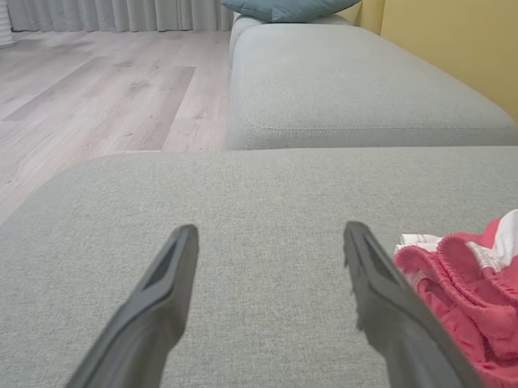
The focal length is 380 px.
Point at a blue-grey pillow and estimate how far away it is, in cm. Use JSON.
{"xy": [294, 0], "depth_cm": 160.7}
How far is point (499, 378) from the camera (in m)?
0.186
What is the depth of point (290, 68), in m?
0.877
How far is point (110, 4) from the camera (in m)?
3.363
